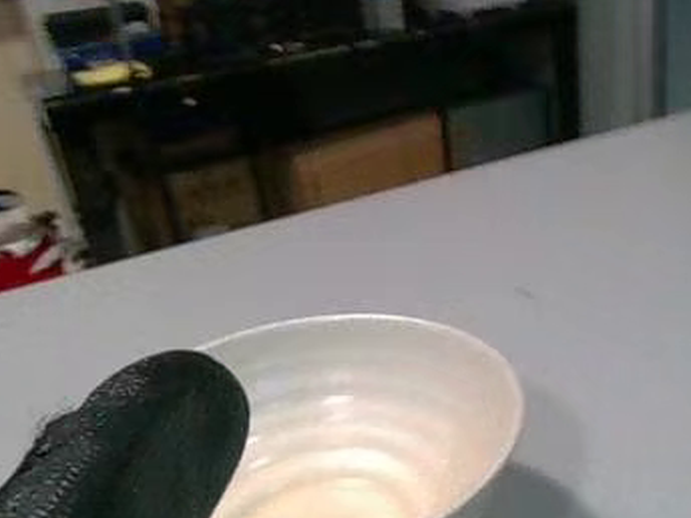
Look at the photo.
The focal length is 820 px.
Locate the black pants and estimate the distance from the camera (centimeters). not visible
